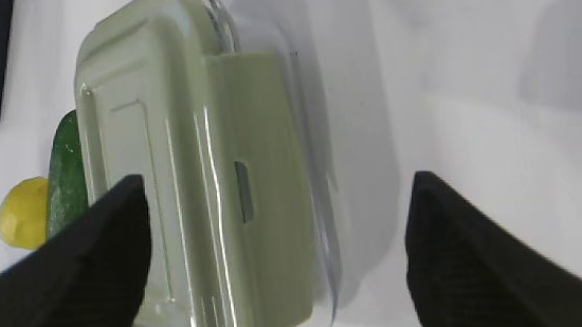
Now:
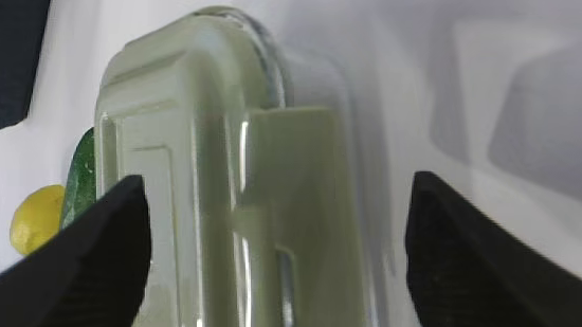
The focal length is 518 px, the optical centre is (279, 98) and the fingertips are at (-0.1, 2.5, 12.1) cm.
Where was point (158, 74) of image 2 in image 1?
[128, 40]
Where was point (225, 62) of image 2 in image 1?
[184, 24]
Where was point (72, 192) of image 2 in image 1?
[56, 171]
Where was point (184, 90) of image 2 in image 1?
[152, 50]
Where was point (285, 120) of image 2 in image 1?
[236, 62]
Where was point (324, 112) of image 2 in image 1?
[269, 56]
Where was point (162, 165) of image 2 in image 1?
[138, 117]
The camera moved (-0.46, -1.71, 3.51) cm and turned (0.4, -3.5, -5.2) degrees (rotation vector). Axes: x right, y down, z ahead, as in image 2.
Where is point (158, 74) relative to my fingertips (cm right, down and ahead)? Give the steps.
Match in image 1: (128, 40)
Lens distortion: small
Without the rotation = (128, 40) rotated by (-0.4, 3.5, 5.2) degrees = (167, 33)
Shift in y = 33 - 74 = -41 px
Pixels from centre = 33 - 98 = -65 px
Depth = (focal length * move down - pixels from centre * move ahead) / shift = (518 * (-1.71) - (-65) * 3.51) / (-41) = (-885.78 - (-228.15)) / (-41) = -657.63 / (-41) = 16.0 cm
Right of the camera = (x - centre x) * depth / focal length = (158 - 279) * 16.0 / 518 = -3.7 cm
Down from the camera = (y - centre y) * depth / focal length = (74 - 98) * 16.0 / 518 = -0.7 cm
Offset = (right, down, depth) - fingertips = (-3.7, -0.7, 16.0) - (-0.1, 2.5, 12.1) = (-3.6, -3.2, 3.9) cm
Between the fingers? no
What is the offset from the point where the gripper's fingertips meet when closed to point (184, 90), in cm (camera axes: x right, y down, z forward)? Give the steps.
Match in image 1: (152, 50)
Lens distortion: small
Without the rotation = (152, 50) rotated by (-0.4, 3.5, 5.2) degrees = (190, 44)
Shift in y = 44 - 90 = -46 px
Pixels from centre = 44 - 98 = -54 px
Depth = (focal length * move down - pixels from centre * move ahead) / shift = (518 * (-1.71) - (-54) * 3.51) / (-46) = (-885.78 - (-189.54)) / (-46) = -696.24 / (-46) = 15.1 cm
Right of the camera = (x - centre x) * depth / focal length = (184 - 279) * 15.1 / 518 = -2.8 cm
Down from the camera = (y - centre y) * depth / focal length = (90 - 98) * 15.1 / 518 = -0.2 cm
Offset = (right, down, depth) - fingertips = (-2.8, -0.2, 15.1) - (-0.1, 2.5, 12.1) = (-2.7, -2.7, 3.0) cm
Between the fingers? no
